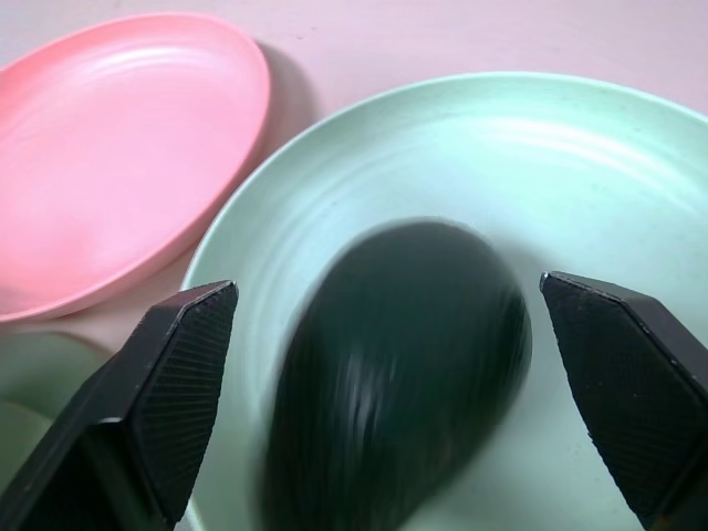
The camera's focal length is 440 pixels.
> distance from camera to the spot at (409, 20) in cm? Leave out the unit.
23.1
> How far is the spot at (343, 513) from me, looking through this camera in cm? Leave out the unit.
8.4
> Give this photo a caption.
A gripper reaches toward a dark green, avocado-like object over a pale green plate, with a pink plate nearby.
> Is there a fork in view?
No, there is no fork in view.
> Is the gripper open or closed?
It is open.
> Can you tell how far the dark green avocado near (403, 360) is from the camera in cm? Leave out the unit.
9.2
